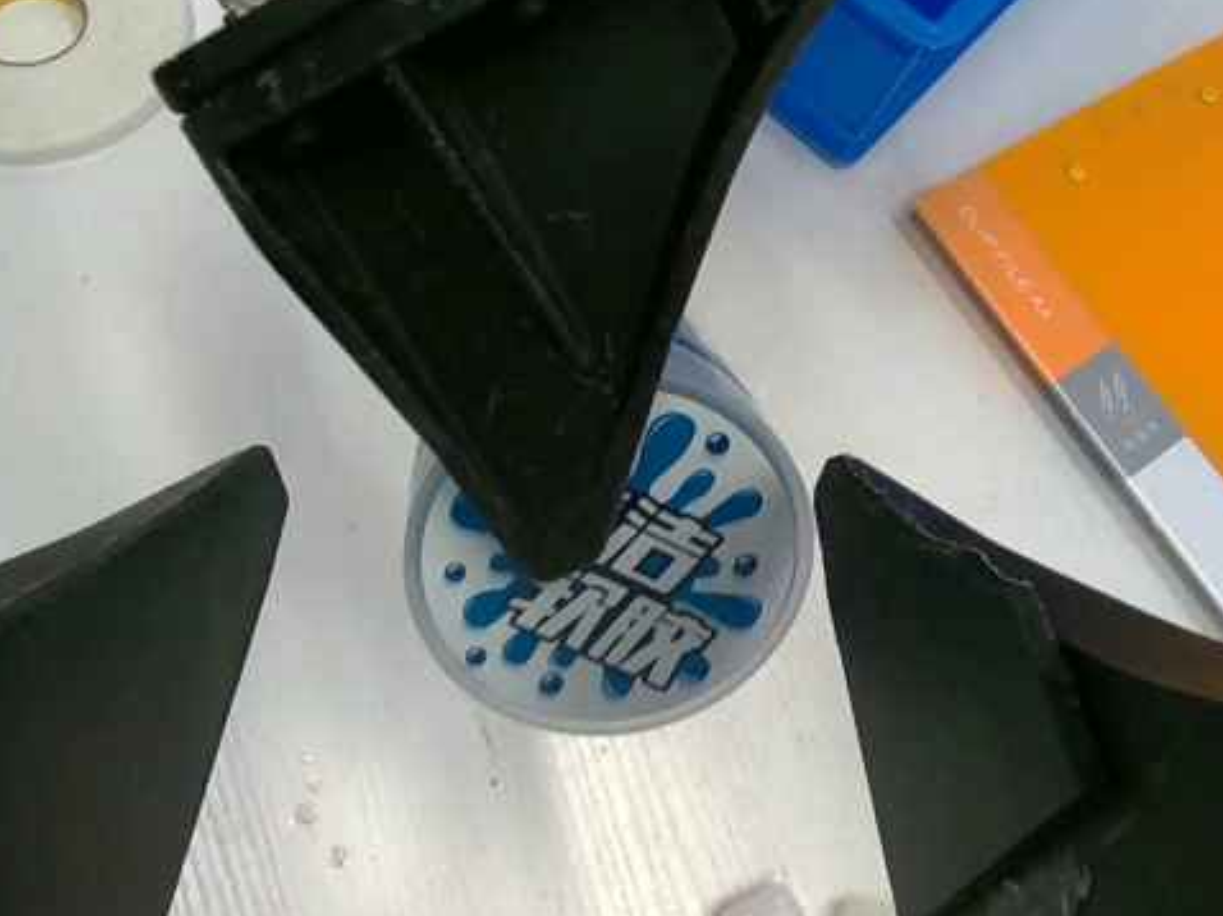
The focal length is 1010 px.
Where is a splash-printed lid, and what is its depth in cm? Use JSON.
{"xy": [625, 646], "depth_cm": 16.3}
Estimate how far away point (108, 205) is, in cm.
34.9
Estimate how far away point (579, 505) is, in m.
0.139
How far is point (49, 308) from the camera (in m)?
0.332
